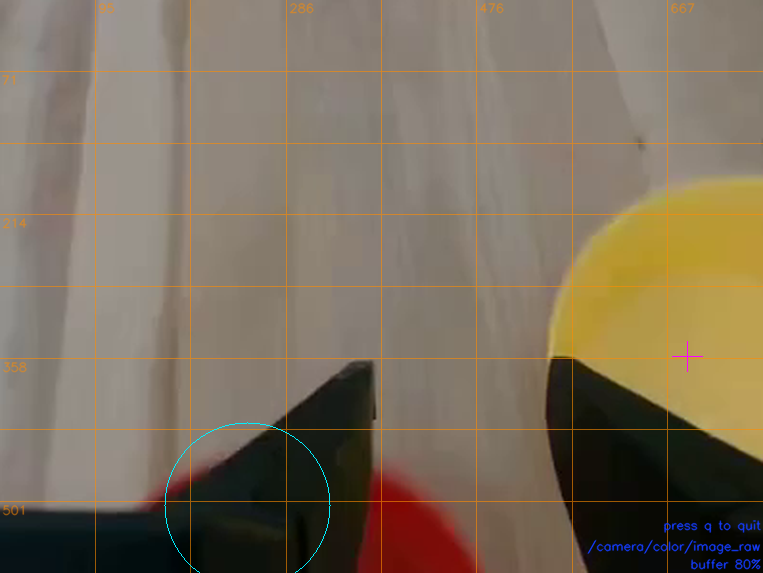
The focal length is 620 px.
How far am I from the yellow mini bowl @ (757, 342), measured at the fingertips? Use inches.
Approximately 5.4 inches.
